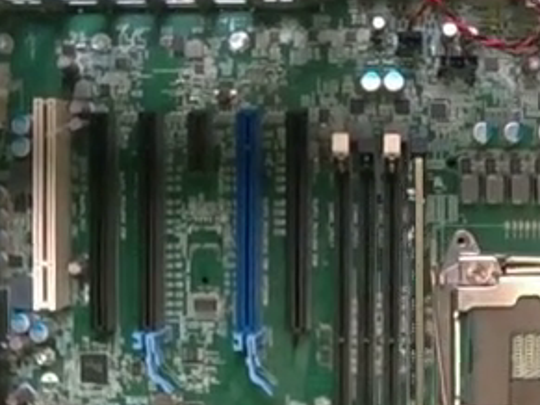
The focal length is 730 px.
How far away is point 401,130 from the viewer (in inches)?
11.69

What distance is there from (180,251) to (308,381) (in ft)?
0.251

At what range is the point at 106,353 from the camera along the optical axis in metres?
0.321

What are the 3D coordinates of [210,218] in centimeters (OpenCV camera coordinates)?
(-2.4, 0.7, 31.3)

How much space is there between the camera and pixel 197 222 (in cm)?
31.4

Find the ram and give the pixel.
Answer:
(418, 296)

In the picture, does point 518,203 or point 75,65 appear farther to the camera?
point 75,65

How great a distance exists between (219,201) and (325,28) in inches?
3.34

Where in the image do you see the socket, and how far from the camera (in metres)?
(537, 361), 0.291 metres

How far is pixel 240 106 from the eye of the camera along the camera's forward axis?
0.310 meters

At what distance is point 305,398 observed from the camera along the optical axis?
1.012ft

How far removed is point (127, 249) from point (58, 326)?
0.044 meters

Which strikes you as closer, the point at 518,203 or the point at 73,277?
the point at 518,203

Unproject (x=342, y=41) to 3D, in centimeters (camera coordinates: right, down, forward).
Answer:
(3.1, -6.7, 30.4)

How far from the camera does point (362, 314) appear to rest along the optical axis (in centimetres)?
30.2

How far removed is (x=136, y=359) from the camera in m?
0.319

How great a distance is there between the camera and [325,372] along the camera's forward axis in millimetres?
307

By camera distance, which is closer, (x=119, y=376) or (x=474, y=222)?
(x=474, y=222)

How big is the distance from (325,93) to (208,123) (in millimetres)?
50
